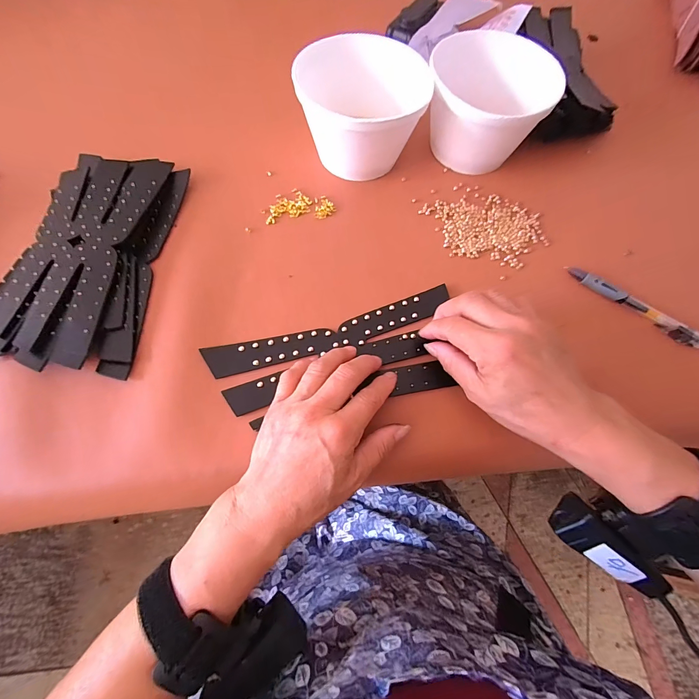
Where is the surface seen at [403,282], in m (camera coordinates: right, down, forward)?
(0.051, -0.064, 0.323)

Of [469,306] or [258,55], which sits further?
[258,55]

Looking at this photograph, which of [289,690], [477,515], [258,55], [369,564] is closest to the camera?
[289,690]

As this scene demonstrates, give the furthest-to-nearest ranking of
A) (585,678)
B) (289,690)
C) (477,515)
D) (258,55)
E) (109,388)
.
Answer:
1. (477,515)
2. (258,55)
3. (109,388)
4. (289,690)
5. (585,678)

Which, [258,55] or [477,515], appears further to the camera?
[477,515]

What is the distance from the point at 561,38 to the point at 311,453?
0.56m

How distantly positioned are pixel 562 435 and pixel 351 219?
0.871 feet

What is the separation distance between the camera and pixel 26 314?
0.28 metres

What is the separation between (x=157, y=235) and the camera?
32.8 cm

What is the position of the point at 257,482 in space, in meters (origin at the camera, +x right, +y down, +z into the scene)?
(-0.058, 0.084, 0.216)

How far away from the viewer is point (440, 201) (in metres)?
0.36

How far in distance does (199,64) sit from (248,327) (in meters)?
0.61

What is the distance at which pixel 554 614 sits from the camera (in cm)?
83.9

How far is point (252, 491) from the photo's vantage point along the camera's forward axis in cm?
21.4

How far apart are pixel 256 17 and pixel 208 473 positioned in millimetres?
750

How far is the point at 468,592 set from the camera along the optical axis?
0.31m

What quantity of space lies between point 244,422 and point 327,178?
0.885 feet

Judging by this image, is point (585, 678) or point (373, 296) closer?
point (585, 678)

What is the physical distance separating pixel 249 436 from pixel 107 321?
0.15 metres

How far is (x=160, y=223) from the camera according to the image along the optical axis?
33.3cm

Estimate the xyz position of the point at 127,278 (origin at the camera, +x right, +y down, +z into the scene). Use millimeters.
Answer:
(-196, -62, 302)

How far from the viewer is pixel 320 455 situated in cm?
21.1

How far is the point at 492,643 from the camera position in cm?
20.2
